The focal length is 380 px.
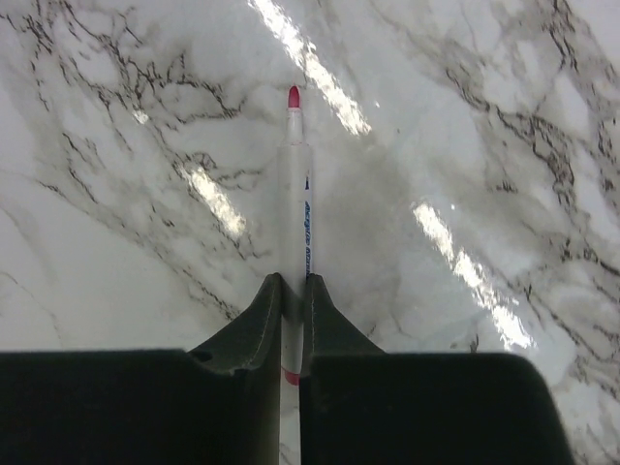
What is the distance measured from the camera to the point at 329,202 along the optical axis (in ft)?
0.480

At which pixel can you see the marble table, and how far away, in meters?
(466,145), 0.139 meters

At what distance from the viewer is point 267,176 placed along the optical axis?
0.146 meters

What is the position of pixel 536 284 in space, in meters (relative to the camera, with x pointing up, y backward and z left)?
(-0.019, -0.146, -0.086)

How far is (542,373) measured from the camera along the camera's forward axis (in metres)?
0.152

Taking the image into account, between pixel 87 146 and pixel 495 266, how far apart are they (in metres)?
0.167

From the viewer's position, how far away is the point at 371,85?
0.452 feet

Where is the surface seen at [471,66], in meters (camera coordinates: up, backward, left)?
(0.060, -0.134, -0.056)

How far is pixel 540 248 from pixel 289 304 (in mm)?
98

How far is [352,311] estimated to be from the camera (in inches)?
6.04

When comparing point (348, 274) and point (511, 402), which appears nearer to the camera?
point (511, 402)

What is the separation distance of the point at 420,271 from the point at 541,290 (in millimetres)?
47

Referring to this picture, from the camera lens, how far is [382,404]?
0.103 feet

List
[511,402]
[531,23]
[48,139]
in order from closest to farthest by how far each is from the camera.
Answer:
[511,402] < [531,23] < [48,139]

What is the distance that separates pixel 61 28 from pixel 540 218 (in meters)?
0.194

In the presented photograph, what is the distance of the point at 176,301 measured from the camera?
0.159 meters

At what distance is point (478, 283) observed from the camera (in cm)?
14.7

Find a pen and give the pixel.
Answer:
(295, 194)
